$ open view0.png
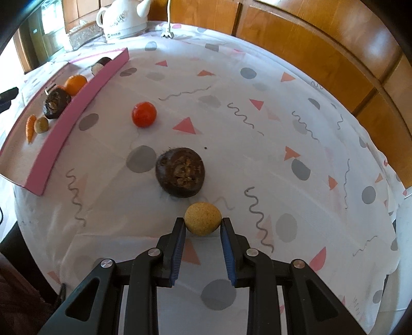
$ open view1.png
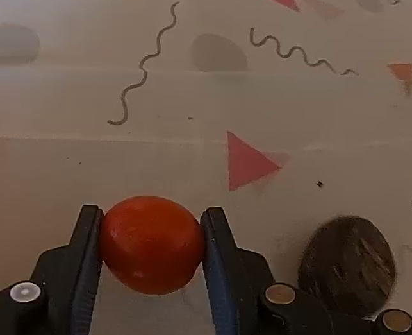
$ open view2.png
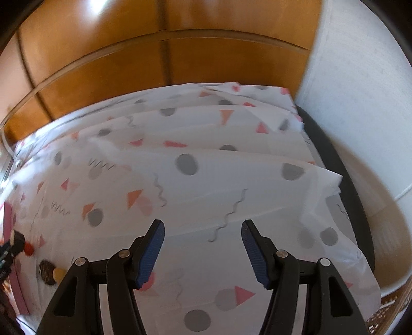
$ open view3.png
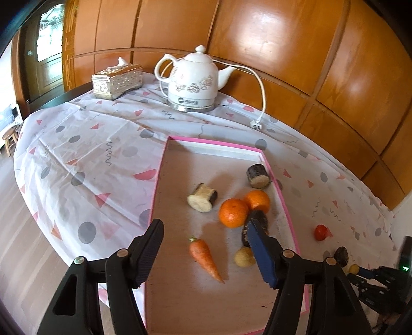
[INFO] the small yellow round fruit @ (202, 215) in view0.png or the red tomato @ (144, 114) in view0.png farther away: the red tomato
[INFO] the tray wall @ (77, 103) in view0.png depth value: 14 centimetres
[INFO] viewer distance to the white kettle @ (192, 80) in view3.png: 35 centimetres
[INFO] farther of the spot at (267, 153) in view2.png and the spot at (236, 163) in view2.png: the spot at (267, 153) in view2.png
